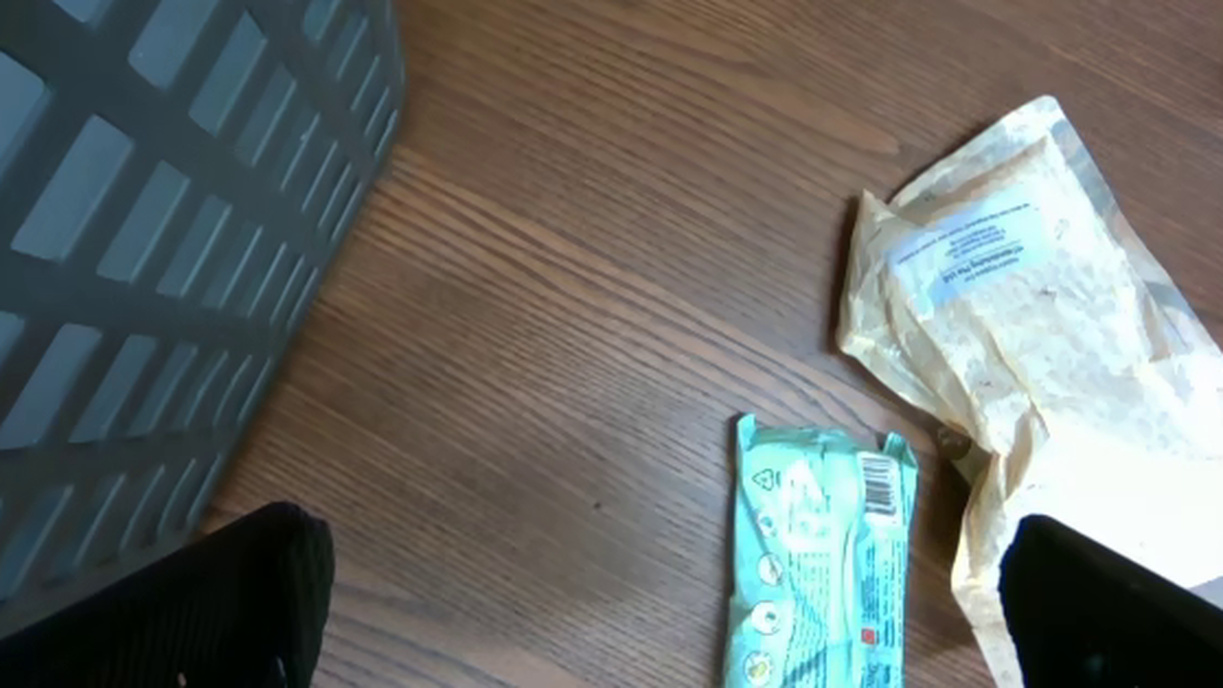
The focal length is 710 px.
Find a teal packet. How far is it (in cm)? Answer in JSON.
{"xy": [820, 559], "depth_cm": 28.8}
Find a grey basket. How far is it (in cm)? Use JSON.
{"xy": [154, 187], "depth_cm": 15.0}
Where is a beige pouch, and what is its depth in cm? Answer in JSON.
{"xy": [1050, 340], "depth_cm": 28.9}
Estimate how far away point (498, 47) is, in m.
0.339
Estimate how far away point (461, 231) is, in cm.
32.1
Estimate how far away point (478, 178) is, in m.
0.326
